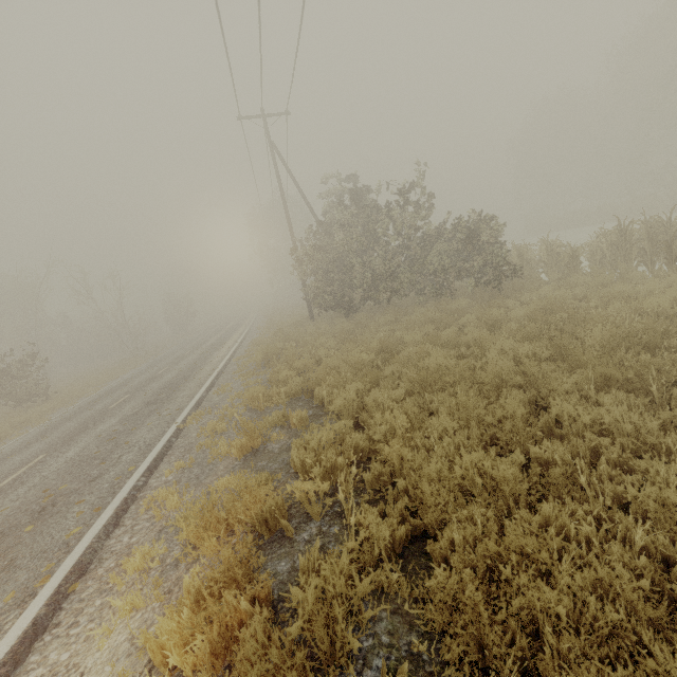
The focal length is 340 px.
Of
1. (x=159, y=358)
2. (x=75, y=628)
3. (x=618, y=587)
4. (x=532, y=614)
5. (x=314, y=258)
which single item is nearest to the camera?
(x=618, y=587)

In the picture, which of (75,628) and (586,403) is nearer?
(75,628)

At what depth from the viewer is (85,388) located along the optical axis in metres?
21.4

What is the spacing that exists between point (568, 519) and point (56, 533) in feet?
21.8

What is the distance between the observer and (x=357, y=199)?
52.5 feet

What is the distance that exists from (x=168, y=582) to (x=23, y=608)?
1.62 meters

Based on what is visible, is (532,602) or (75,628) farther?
(75,628)

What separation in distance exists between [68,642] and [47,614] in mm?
606

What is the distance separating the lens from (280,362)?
11328 mm

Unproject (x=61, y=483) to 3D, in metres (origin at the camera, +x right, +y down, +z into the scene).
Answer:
(-5.47, 2.88, 6.70)

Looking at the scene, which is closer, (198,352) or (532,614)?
(532,614)

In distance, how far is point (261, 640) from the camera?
2.23 m

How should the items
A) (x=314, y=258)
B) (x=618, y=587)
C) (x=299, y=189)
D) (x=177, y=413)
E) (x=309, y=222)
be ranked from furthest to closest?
1. (x=309, y=222)
2. (x=299, y=189)
3. (x=314, y=258)
4. (x=177, y=413)
5. (x=618, y=587)

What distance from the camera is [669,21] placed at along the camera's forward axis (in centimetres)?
2525

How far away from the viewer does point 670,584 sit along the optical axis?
2.37m

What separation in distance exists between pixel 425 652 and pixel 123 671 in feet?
8.21
